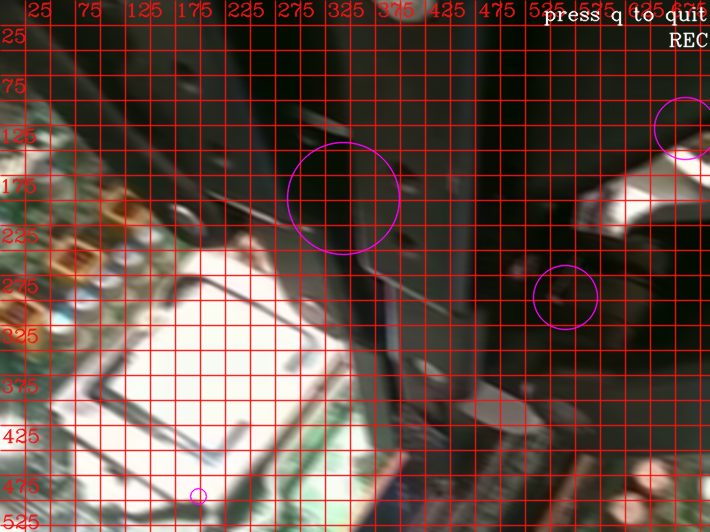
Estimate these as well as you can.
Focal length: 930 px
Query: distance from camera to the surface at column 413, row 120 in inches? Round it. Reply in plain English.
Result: Its depth is about 3 inches.
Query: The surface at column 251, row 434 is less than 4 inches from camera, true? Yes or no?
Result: No
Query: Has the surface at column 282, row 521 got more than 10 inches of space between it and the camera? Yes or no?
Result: No
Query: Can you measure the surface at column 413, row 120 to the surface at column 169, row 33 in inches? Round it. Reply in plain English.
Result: Close to 1 inch.
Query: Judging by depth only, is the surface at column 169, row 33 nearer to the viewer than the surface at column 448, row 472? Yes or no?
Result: Yes
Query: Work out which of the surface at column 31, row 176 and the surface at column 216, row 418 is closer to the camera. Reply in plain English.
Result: Pretty sure it's the surface at column 216, row 418.
